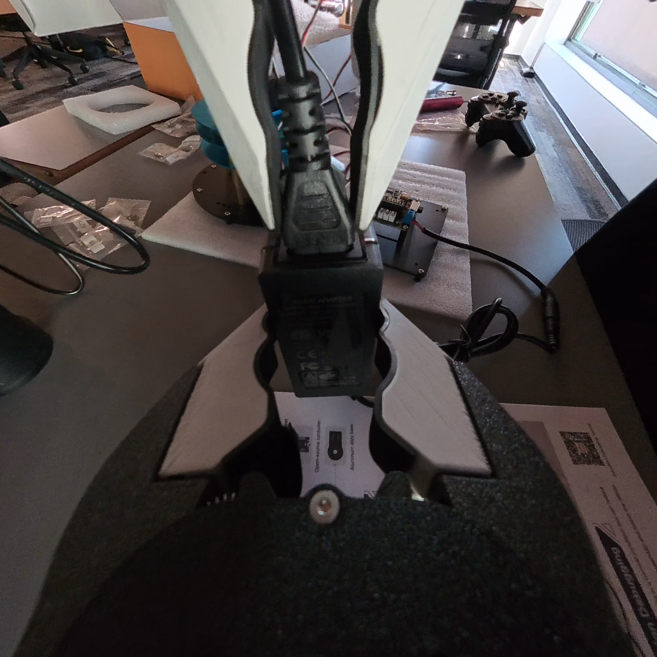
> Distance of the barrel plug @ (551, 320) from the lens?
9.2 inches
> What's the distance to the game controller @ (501, 117) from the camera position?
16.7 inches
> Could you estimate how much farther the plate @ (428, 244) is from the camera than the black power adapter brick @ (320, 337)?
6.0 inches
> Tell me the distance between the camera and the surface at (150, 407).
6.9 inches
> So how far away from us is the printed sheet @ (604, 498) in this picture?
6.4 inches
